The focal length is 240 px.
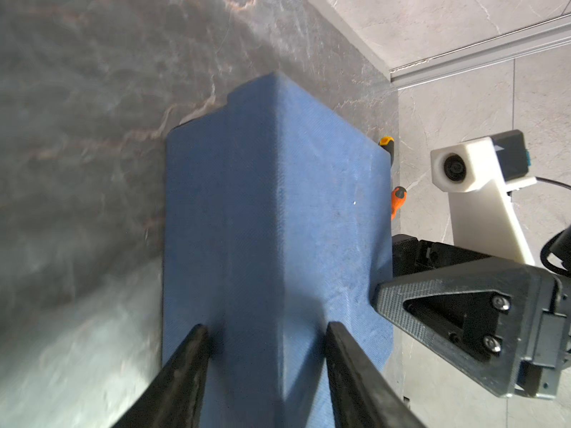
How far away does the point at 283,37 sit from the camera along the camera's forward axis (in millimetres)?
192

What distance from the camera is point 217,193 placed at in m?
0.093

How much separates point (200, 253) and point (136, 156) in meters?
0.053

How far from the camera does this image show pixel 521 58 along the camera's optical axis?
444 mm

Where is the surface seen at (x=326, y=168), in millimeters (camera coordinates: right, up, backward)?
(17, 18, -101)

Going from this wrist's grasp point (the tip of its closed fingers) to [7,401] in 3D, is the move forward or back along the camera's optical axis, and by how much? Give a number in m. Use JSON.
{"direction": "back", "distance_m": 0.019}

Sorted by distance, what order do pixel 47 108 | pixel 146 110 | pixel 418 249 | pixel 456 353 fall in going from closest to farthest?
pixel 47 108
pixel 146 110
pixel 456 353
pixel 418 249

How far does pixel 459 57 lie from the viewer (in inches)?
18.42

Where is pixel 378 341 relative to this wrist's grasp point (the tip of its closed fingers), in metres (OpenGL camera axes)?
(0.062, -0.023, -0.053)

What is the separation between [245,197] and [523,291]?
6.02 inches

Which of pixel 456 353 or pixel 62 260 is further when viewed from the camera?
pixel 456 353

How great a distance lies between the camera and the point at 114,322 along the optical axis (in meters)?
0.102

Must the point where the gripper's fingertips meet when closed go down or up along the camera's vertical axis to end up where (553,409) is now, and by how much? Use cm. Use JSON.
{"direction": "down", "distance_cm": 29.2}

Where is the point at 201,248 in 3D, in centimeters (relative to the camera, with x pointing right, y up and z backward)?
(-3.5, -1.3, -9.8)

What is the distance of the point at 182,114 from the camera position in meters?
0.124

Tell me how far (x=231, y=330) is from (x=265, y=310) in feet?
0.057

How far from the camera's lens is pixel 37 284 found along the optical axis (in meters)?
0.081

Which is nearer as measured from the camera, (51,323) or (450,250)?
(51,323)

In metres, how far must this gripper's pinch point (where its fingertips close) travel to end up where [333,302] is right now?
0.031

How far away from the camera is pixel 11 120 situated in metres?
0.073

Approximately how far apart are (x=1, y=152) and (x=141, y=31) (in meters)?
0.075

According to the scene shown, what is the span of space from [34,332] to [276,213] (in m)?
0.097

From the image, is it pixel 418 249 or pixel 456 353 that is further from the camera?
pixel 418 249

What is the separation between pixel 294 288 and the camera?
0.266 feet

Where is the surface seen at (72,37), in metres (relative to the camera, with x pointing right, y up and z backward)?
(-0.084, 0.065, -0.085)

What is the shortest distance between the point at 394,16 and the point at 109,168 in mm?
401

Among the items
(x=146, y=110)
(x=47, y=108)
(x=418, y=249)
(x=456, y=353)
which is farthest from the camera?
(x=418, y=249)
